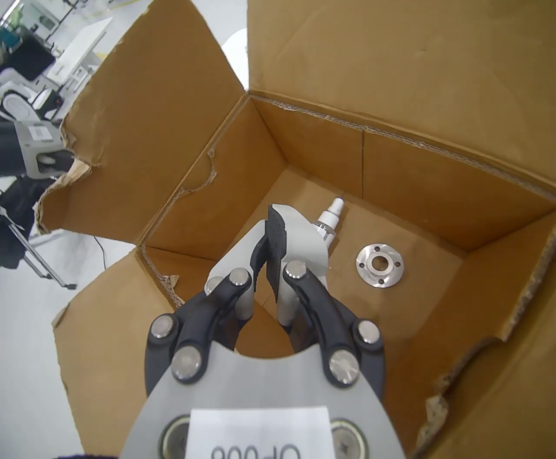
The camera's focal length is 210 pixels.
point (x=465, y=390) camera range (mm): 109
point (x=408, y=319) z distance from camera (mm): 245
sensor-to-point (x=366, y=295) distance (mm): 271
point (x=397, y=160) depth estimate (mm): 184
